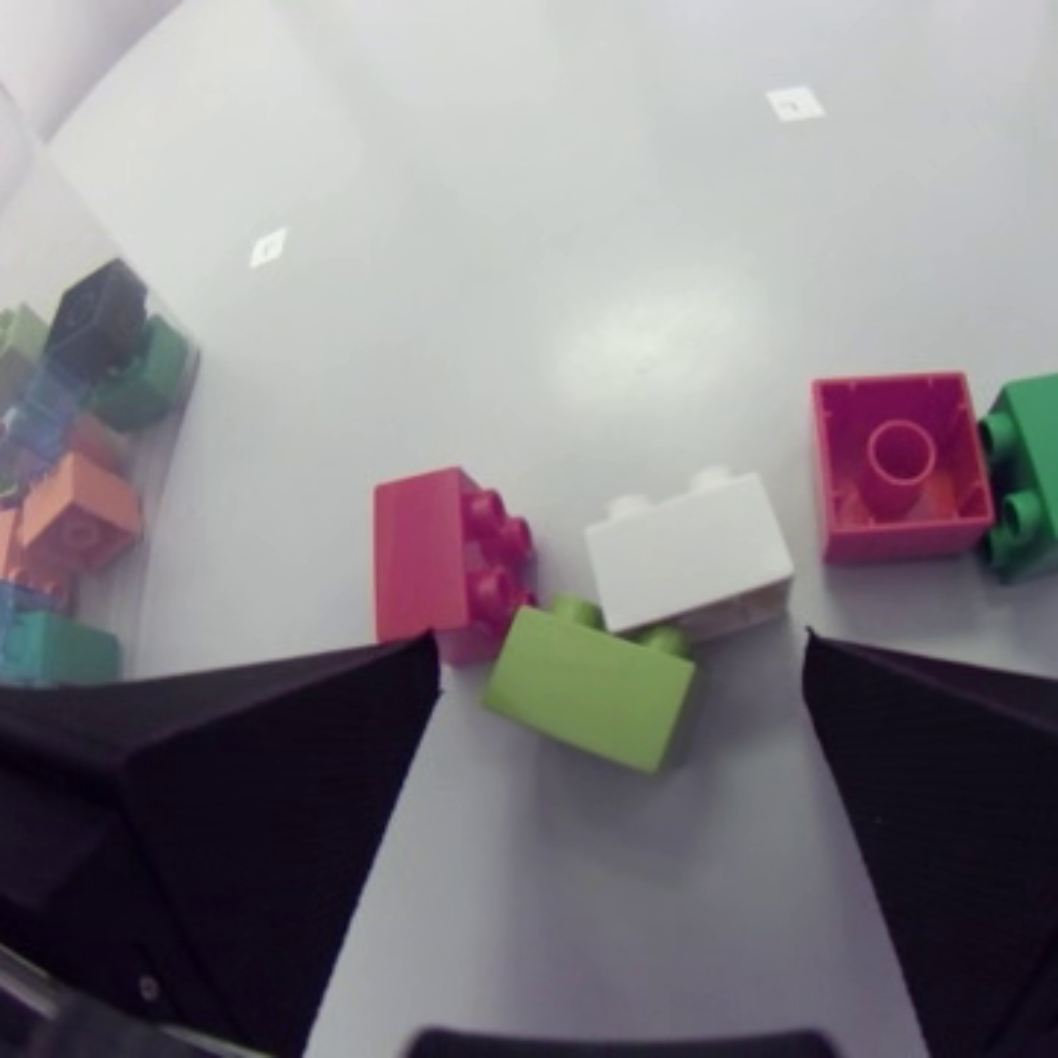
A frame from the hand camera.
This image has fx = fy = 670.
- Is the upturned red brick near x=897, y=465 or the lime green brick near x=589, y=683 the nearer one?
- the lime green brick
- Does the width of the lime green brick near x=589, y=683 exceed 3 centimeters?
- no
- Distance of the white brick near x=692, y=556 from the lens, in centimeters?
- 10.8 centimeters
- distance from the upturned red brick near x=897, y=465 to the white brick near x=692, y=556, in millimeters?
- 49 millimeters
